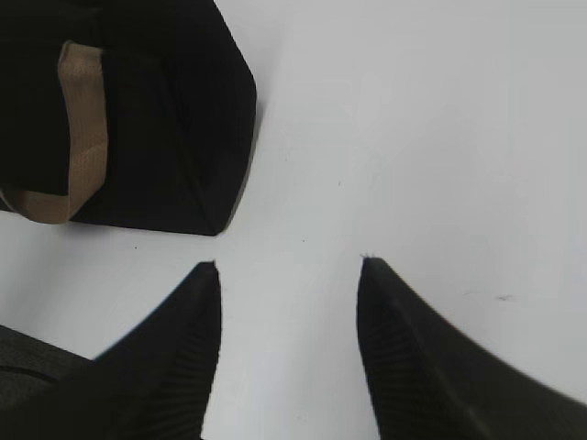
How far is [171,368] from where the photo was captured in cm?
7.5

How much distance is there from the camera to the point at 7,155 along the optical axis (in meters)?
0.342

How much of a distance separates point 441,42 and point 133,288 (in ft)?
1.280

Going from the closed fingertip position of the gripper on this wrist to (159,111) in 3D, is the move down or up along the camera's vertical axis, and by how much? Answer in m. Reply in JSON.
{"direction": "up", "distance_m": 0.084}

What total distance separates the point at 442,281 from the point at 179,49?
276mm

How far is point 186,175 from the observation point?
326 mm

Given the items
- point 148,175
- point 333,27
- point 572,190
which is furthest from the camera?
point 333,27

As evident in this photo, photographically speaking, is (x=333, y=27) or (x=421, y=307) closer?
(x=421, y=307)

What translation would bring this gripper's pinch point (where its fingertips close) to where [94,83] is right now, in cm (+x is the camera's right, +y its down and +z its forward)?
(-12.1, -9.8, 15.4)

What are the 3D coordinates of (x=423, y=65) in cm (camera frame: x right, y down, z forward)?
(13.2, -14.2, 46.6)

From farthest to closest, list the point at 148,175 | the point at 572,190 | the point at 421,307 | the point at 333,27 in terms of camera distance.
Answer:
the point at 333,27, the point at 572,190, the point at 148,175, the point at 421,307

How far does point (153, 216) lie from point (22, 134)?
111 millimetres

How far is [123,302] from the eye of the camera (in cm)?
39.2

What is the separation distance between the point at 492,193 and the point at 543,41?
0.186 metres

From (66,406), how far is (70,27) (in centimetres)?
26.4

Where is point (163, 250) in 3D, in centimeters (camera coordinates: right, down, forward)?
(-11.9, 4.3, 40.7)

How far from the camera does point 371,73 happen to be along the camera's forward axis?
465mm

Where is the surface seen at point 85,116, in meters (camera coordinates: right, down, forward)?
(-0.136, -0.056, 0.295)

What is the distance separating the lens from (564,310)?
37.2 centimetres

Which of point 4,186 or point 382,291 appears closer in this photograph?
point 382,291

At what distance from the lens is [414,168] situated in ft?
1.393

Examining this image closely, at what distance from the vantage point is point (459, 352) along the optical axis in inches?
3.04

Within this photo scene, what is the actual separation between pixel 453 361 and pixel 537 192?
38.9 cm

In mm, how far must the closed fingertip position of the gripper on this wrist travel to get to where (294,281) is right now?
273

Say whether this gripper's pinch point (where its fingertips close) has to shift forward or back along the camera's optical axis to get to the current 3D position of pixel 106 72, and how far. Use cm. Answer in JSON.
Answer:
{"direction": "forward", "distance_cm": 15.0}

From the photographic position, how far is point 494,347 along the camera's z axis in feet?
1.192

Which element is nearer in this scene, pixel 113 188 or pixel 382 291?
pixel 382 291
